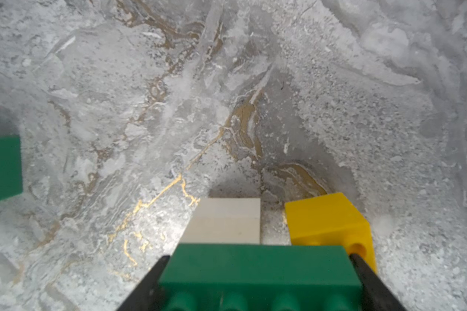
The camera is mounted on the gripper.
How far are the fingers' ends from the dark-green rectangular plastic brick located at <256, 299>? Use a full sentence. The Euclidean distance from the gripper fingertips to the dark-green rectangular plastic brick located at <256, 299> is 2.7 cm.
